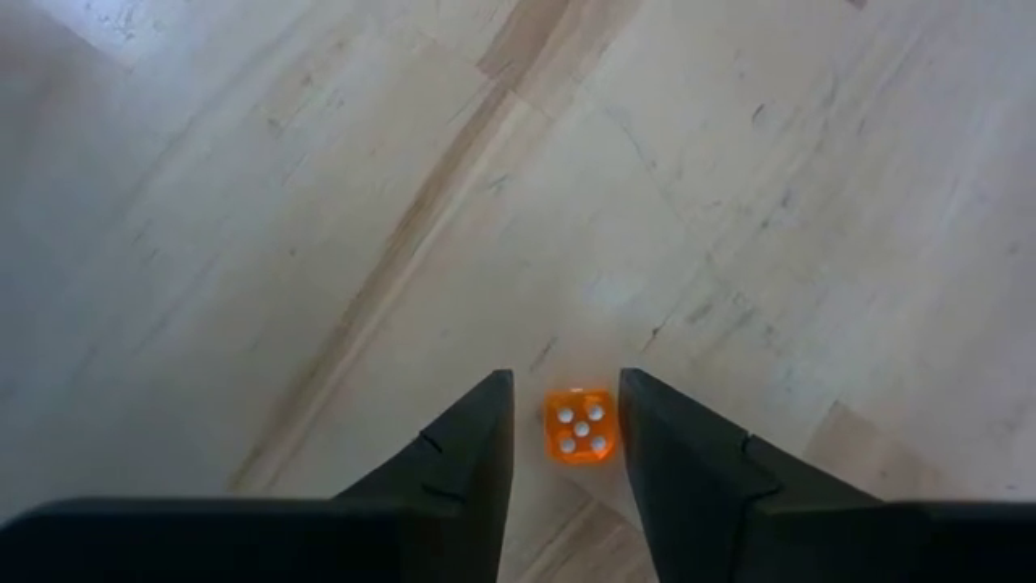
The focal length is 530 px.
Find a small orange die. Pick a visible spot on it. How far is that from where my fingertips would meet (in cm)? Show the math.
Where the fingertips would meet: pixel (571, 387), depth ≈ 11.0 cm
Small orange die: pixel (580, 415), depth ≈ 11.1 cm
Ahead = object depth − fingertip depth = 11.1 − 11.0 = 0.1 cm
Right of the fingertips ≈ 0.2 cm
Down from the fingertips ≈ 0.6 cm
Straight-line distance = √(ahead² + right² + down²) = √(0.1² + 0.2² + 0.6²) = 0.6 cm
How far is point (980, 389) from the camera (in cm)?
11.6
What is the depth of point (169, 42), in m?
0.121
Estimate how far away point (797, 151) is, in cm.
11.9
